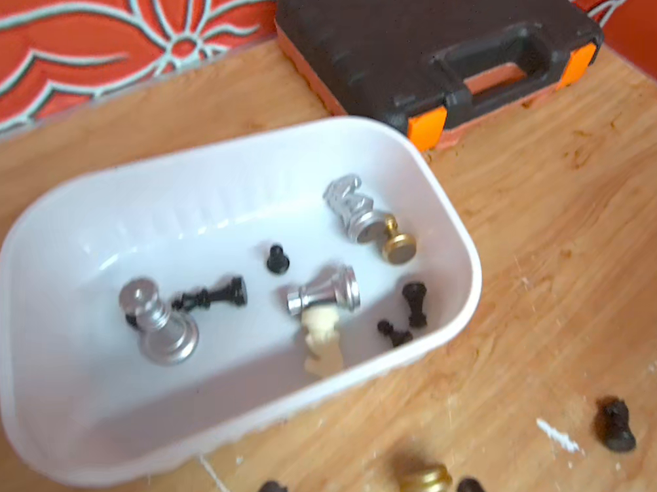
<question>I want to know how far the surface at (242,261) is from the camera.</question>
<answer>Depth: 12.4 in.</answer>
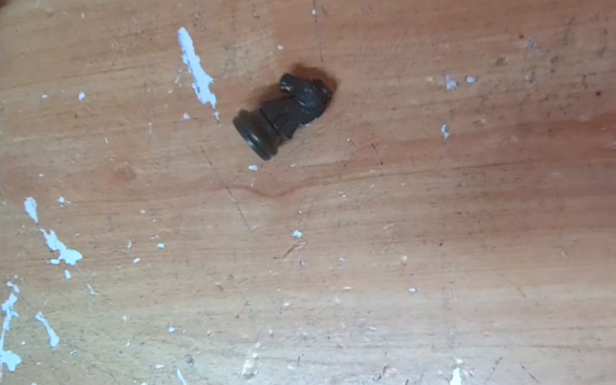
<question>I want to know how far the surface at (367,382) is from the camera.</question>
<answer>Depth: 7.1 in.</answer>
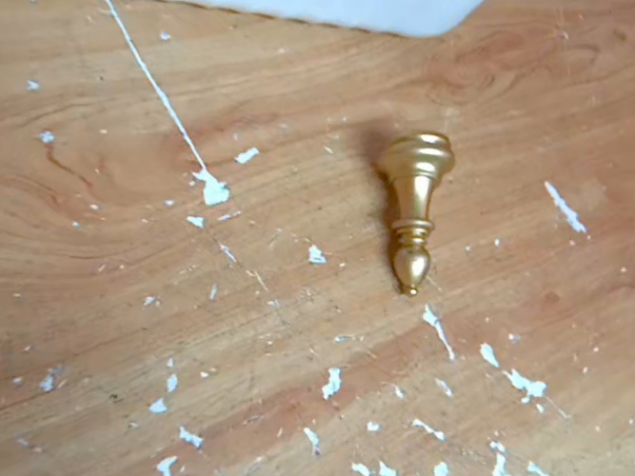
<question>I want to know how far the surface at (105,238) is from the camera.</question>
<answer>Depth: 7.9 in.</answer>
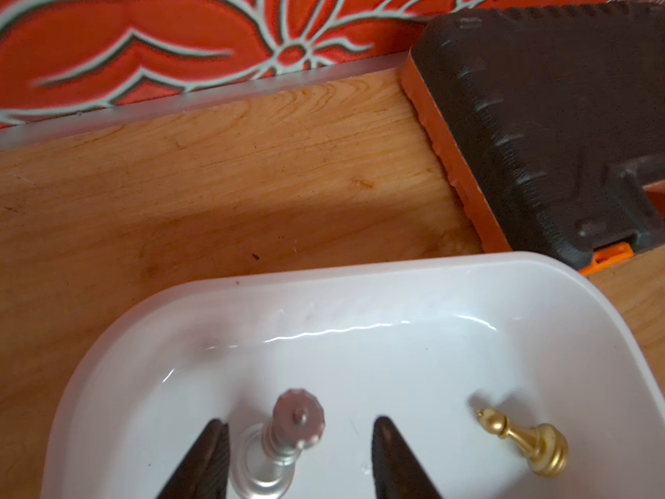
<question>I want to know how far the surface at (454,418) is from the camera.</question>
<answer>Depth: 8.0 in.</answer>
